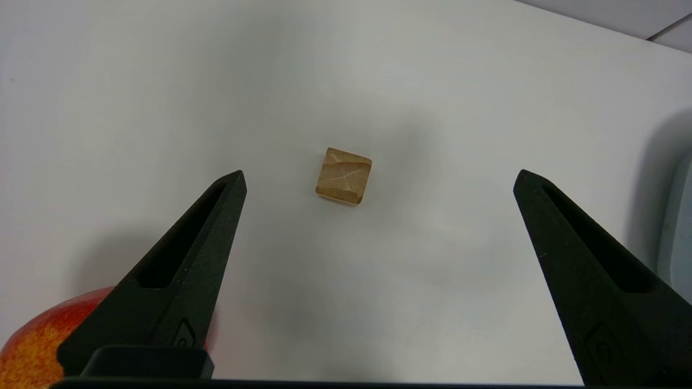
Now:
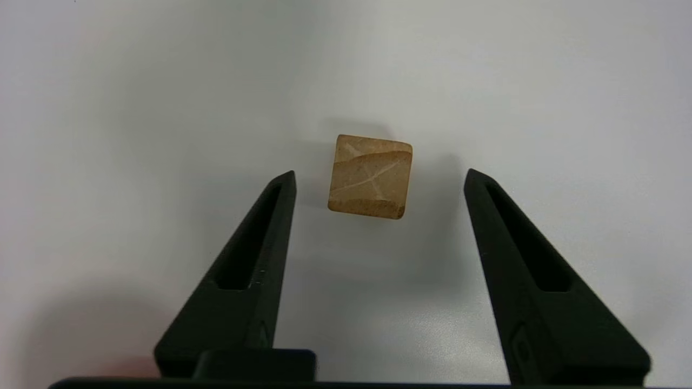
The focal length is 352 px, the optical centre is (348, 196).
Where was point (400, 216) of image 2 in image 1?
[358, 202]
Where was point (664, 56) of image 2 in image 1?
[539, 132]
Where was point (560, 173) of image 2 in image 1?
[468, 196]
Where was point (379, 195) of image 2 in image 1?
[348, 187]
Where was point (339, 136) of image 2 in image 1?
[329, 148]
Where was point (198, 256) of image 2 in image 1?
hidden
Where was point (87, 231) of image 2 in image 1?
[140, 190]
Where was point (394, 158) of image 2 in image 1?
[360, 166]
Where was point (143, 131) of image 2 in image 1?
[194, 127]
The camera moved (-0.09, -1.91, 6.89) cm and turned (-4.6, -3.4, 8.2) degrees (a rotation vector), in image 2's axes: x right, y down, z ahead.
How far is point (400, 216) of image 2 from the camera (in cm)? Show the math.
Match in image 1: (358, 202)
Lens distortion: small
Without the rotation = (358, 202) rotated by (4.6, 3.4, -8.2) degrees = (378, 171)
Shift in y = 171 - 216 = -45 px
Pixels from centre = 171 - 196 = -25 px
Depth = (focal length * move down - pixels from centre * move ahead) / shift = (352 * (-1.91) - (-25) * 6.89) / (-45) = (-672.32 - (-172.25)) / (-45) = -500.07 / (-45) = 11.1 cm
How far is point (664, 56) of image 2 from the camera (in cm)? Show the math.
Match in image 1: (539, 132)
Lens distortion: small
Without the rotation = (539, 132) rotated by (4.6, 3.4, -8.2) degrees = (557, 70)
Shift in x = 557 - 664 = -107 px
Pixels from centre = 557 - 348 = 209 px
Depth = (focal length * move right - pixels from centre * move ahead) / shift = (352 * (-0.09) - 209 * 6.89) / (-107) = (-31.68 - 1440.01) / (-107) = -1471.69 / (-107) = 13.8 cm
